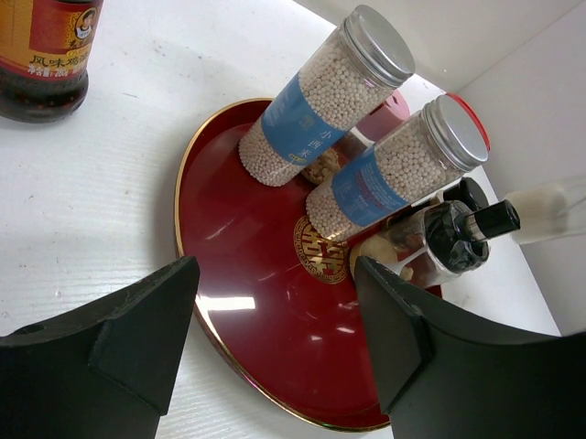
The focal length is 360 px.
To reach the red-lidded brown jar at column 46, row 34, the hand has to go left.
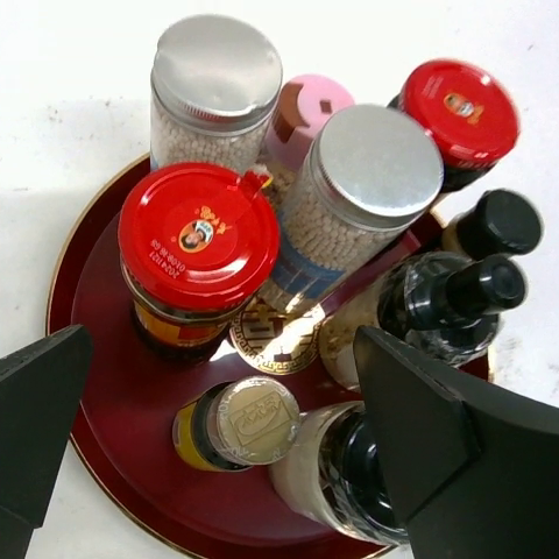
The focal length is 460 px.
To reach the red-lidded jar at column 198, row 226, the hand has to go left.
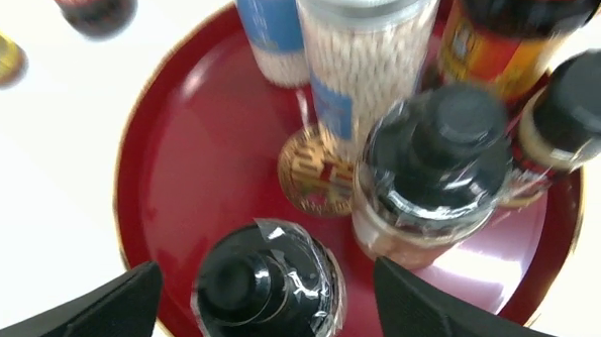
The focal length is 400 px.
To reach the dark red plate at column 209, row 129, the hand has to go left.
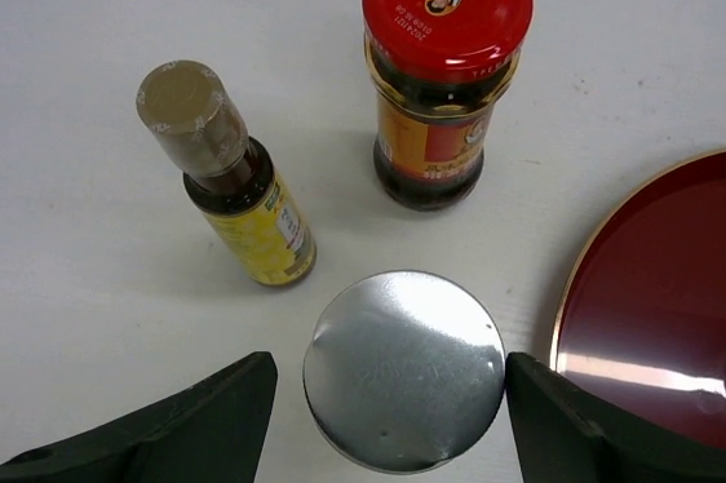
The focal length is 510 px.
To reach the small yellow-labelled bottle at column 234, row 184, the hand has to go left.
